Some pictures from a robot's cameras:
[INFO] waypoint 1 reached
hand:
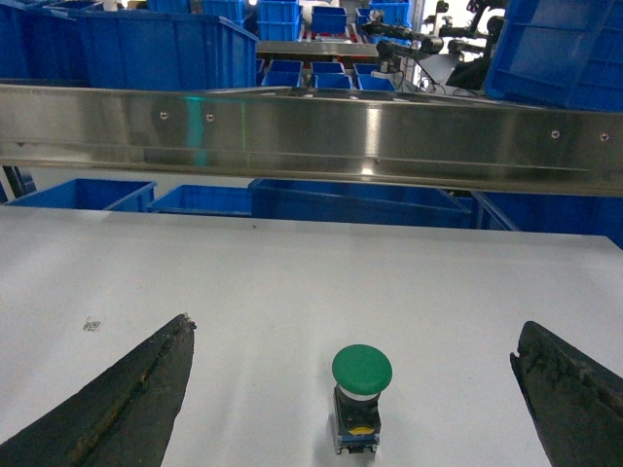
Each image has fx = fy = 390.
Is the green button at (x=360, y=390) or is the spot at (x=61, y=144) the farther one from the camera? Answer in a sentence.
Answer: I'd go with the spot at (x=61, y=144).
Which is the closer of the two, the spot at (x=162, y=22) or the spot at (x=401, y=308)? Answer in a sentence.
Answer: The spot at (x=401, y=308) is closer to the camera.
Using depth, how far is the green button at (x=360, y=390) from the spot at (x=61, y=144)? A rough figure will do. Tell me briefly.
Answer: Close to 483 millimeters.
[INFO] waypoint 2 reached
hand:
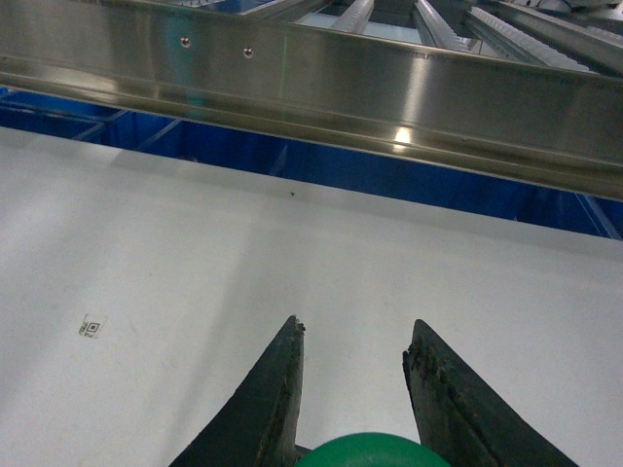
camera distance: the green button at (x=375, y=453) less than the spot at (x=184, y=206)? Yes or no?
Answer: yes
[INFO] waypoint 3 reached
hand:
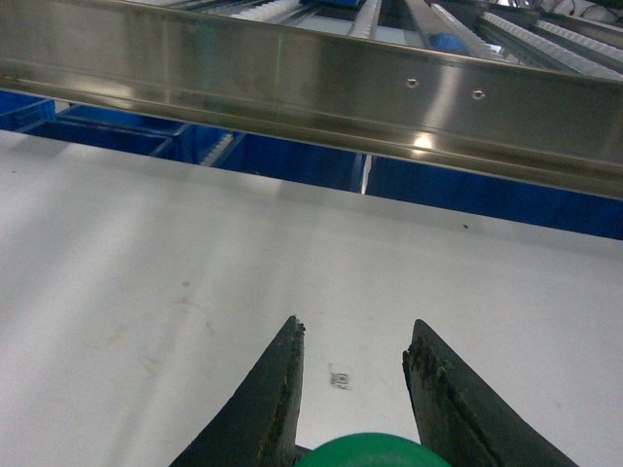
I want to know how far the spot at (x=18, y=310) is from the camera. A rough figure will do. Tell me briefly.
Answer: 318 millimeters, roughly.
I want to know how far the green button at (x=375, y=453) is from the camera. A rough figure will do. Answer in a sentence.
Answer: The camera is 61 millimeters from the green button at (x=375, y=453).
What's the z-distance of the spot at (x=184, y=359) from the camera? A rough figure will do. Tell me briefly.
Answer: About 302 millimeters from the camera.
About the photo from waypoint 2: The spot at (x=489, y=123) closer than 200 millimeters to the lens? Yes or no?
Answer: no
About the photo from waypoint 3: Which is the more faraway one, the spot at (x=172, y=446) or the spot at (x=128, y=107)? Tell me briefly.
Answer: Looks like the spot at (x=128, y=107).
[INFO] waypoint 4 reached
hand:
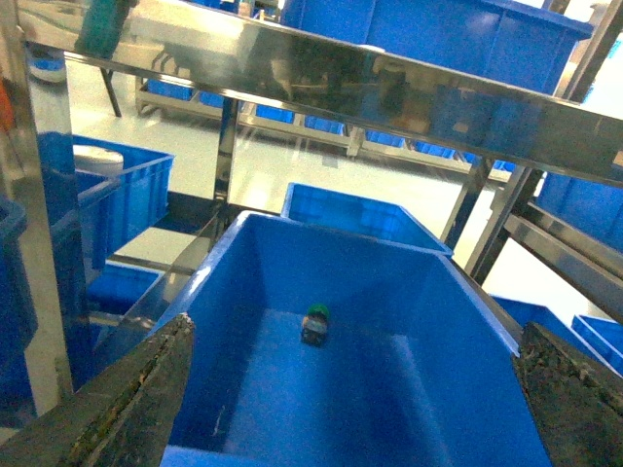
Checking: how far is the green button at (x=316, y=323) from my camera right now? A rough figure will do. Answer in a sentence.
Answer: It's 653 millimeters away.
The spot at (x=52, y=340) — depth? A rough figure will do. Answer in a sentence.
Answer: Its depth is about 337 millimeters.
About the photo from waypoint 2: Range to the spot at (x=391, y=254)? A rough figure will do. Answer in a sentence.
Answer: It's 396 millimeters away.
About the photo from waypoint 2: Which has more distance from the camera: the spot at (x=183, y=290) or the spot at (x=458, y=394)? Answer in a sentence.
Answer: I think the spot at (x=183, y=290).
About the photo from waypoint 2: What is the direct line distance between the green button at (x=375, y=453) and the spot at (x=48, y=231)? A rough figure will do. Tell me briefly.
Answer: Best guess: 419 millimeters.
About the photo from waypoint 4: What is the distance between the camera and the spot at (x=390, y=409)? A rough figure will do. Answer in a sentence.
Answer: It's about 541 millimeters away.
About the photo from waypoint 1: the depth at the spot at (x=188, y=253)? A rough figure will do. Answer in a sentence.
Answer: The spot at (x=188, y=253) sits about 487 millimeters away.
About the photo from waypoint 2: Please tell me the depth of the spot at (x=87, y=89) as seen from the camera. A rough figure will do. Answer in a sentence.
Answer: I'd say 391 millimeters.
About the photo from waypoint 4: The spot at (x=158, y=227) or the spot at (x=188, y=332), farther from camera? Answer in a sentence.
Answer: The spot at (x=158, y=227) is farther.
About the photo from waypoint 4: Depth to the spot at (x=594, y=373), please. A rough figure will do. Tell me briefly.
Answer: Roughly 78 millimeters.
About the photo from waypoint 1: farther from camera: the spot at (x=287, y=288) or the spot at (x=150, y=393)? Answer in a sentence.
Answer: My answer is the spot at (x=287, y=288).
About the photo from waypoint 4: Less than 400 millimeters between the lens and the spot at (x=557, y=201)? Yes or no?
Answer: no
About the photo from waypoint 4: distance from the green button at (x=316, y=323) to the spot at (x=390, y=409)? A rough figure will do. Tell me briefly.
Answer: Straight line: 181 millimeters.
